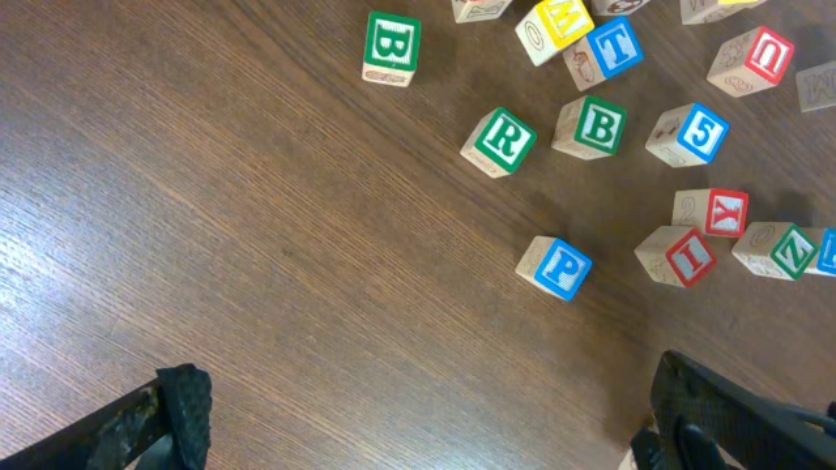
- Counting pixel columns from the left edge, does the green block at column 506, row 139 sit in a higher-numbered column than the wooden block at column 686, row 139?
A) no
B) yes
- A)
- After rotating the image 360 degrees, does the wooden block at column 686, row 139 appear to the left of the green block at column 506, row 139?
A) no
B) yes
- A)
